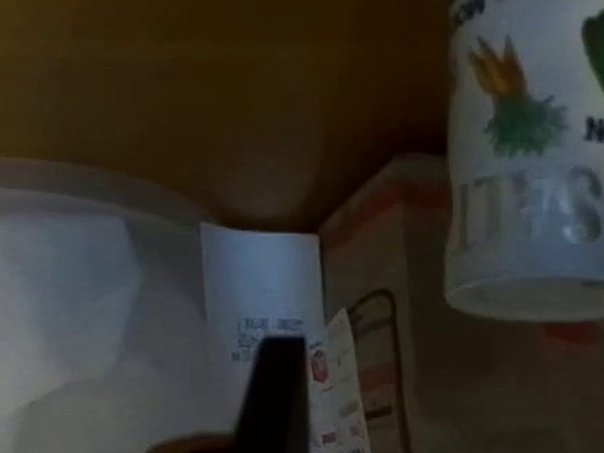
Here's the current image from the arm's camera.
The point at [246, 318] appears at a camera distance of 41.7 centimetres.
From where the picture was taken, the point at [490, 164] is about 18.4 centimetres away.
Measured from the camera, the closer of the point at [535, 95] and the point at [225, 26] is the point at [535, 95].
Judging by eye, the point at [473, 243] is 18.6 centimetres from the camera.
The distance between the lens and the point at [565, 68] is 18.1 centimetres.
The direct distance between the point at [225, 26] and the point at [473, 243] works out to 12.0 centimetres.
Between the point at [565, 68] and the point at [535, 95], the distance is 0.7 centimetres.
